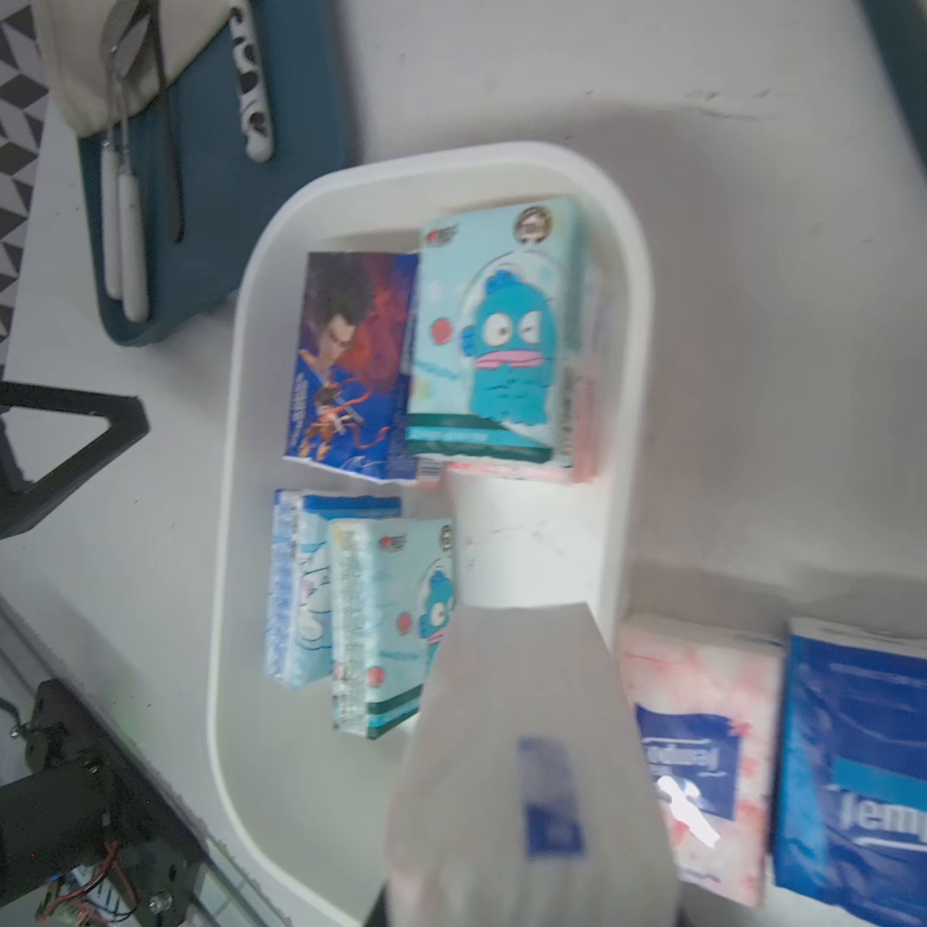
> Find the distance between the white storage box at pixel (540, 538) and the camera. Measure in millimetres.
210 millimetres.
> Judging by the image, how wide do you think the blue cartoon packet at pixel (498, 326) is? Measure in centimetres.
5.3 centimetres.
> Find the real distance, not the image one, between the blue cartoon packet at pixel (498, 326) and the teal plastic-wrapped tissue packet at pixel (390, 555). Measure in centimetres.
8.6 centimetres.
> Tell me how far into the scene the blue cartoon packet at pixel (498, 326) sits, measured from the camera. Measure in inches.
6.1 inches.
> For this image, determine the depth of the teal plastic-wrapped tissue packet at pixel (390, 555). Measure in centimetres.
19.1 centimetres.
